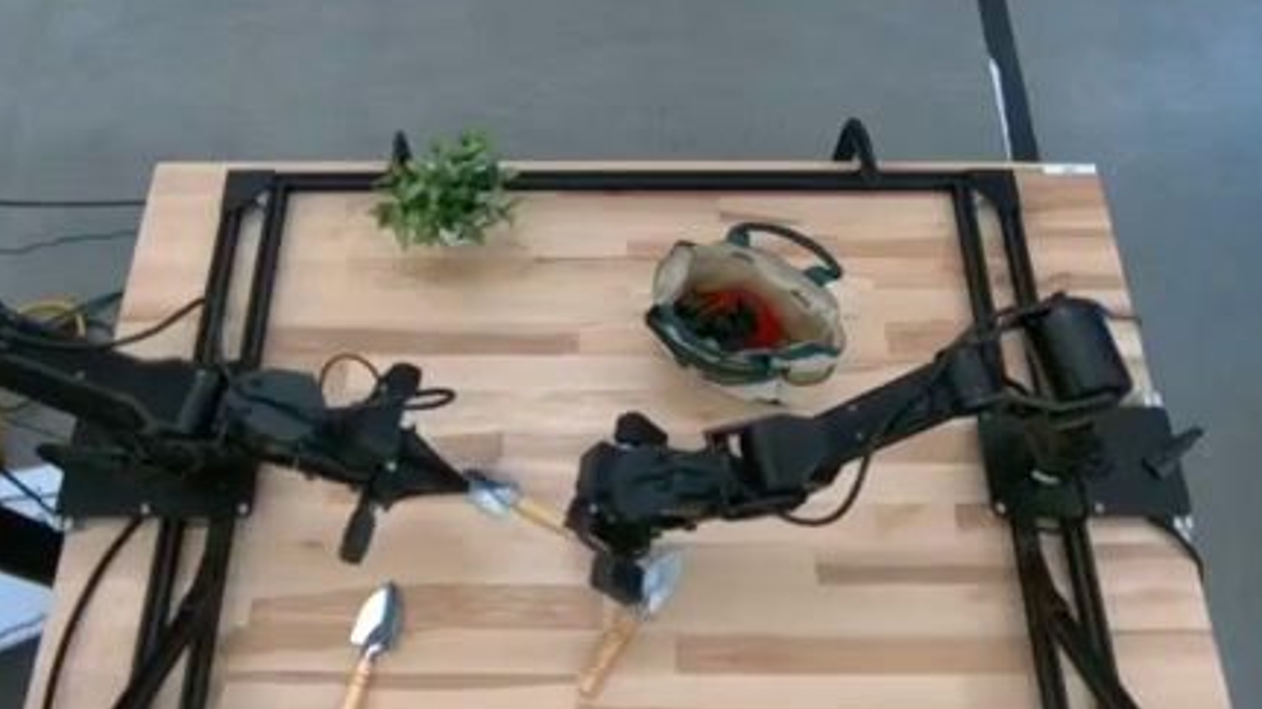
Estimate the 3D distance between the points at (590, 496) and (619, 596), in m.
0.10
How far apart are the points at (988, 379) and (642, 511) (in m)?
0.29
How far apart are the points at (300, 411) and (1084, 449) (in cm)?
70.9
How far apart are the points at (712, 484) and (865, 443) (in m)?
0.13
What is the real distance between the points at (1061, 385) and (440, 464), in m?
0.53
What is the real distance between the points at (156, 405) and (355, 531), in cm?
19.8
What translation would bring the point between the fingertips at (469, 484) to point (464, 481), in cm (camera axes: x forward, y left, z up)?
-0.7, 0.4, 0.4
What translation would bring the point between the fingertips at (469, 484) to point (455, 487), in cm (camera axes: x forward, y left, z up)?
-1.2, 1.2, 0.0
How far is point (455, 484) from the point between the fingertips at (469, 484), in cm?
1.8
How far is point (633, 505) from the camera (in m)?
0.78
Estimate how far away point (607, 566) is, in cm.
84.0
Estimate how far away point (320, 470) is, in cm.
82.9
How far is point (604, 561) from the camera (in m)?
0.84
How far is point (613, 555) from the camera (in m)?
0.85
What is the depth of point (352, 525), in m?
0.80
